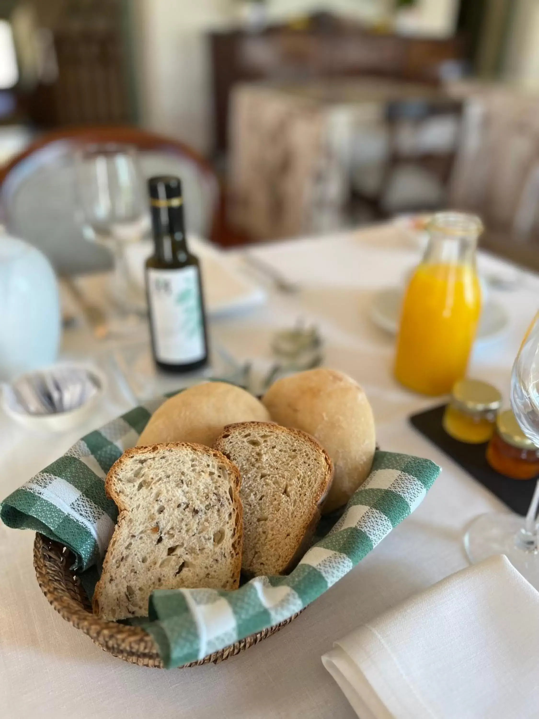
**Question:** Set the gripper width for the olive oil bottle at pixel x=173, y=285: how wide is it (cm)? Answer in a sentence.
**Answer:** The width across the olive oil bottle at pixel x=173, y=285 works out to 5.1 cm.

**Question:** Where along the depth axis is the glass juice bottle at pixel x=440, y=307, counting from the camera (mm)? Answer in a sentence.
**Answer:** The glass juice bottle at pixel x=440, y=307 appears at a camera distance of 708 mm.

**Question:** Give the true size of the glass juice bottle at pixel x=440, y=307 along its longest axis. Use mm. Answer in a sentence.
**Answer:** At its longest, the glass juice bottle at pixel x=440, y=307 measures roughly 173 mm.

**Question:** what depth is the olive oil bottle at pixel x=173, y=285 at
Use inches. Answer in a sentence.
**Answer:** The camera sees the olive oil bottle at pixel x=173, y=285 at a depth of 27.6 in.

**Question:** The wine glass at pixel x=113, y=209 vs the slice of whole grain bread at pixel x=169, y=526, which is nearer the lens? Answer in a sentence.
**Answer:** Depth-wise, of the wine glass at pixel x=113, y=209 and the slice of whole grain bread at pixel x=169, y=526, the nearer is the slice of whole grain bread.

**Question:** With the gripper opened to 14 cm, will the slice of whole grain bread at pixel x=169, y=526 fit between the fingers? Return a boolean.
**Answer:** True

